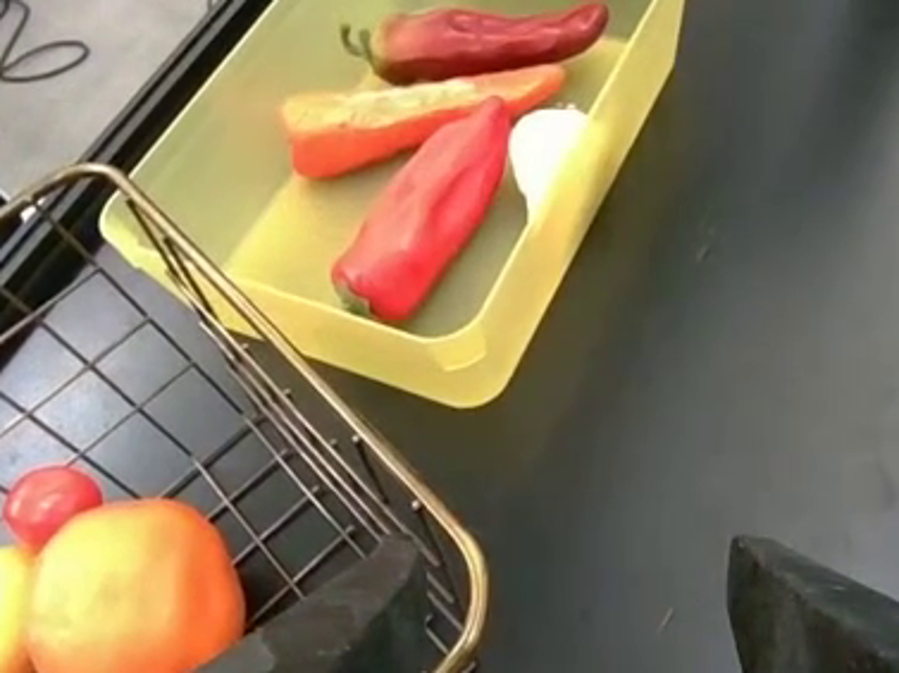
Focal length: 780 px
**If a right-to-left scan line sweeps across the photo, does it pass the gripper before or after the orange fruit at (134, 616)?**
before

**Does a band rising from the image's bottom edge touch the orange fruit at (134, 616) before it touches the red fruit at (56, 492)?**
yes

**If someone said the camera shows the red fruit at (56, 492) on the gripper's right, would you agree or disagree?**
disagree

